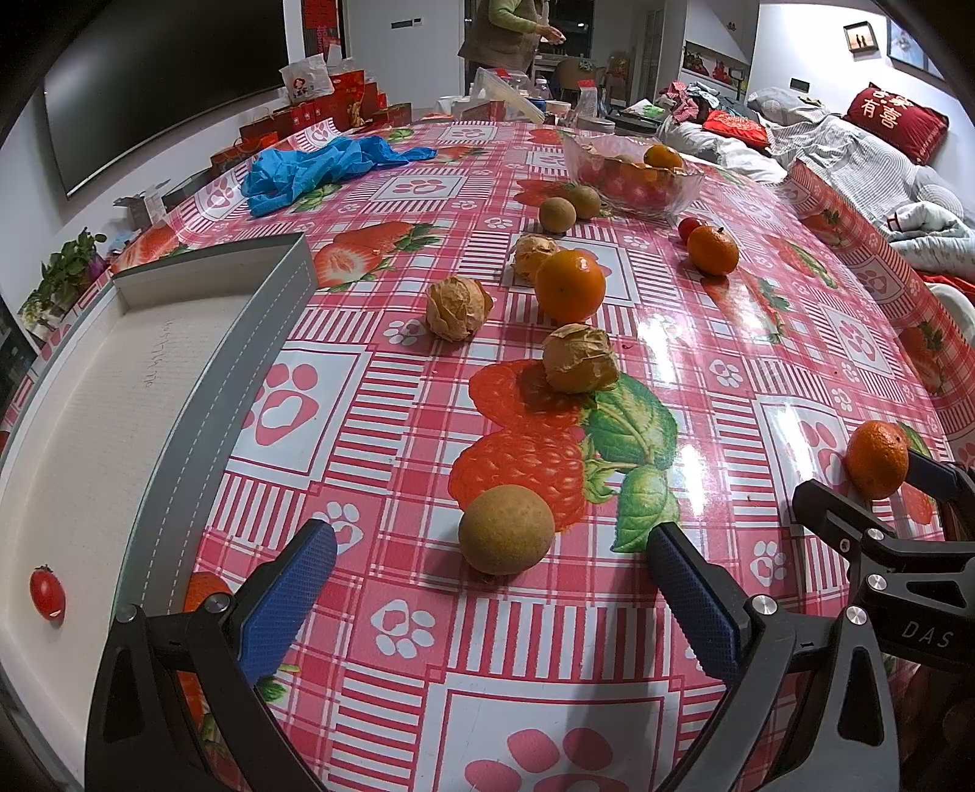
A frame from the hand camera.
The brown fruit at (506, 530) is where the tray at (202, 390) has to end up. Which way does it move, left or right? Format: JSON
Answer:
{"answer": "right"}
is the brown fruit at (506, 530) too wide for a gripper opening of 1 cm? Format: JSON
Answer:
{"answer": true}
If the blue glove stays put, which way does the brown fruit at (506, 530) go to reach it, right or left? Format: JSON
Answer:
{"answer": "left"}
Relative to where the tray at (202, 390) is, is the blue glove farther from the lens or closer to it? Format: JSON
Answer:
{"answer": "farther"}
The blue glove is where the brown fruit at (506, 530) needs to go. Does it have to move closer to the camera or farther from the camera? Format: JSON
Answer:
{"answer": "farther"}
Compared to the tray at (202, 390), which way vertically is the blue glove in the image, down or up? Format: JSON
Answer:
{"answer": "up"}
